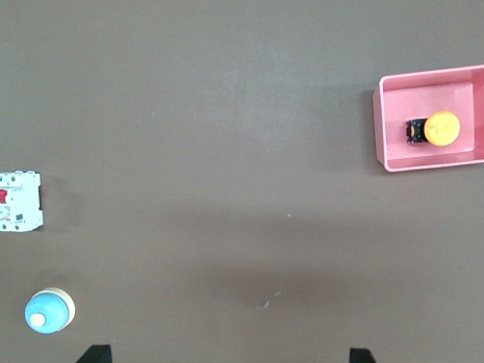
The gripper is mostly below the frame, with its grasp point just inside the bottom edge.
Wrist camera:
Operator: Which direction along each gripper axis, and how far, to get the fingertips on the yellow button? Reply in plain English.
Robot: My fingers reach the yellow button once I move 8.5 inches to the right, 4.8 inches up and 11.8 inches forward.
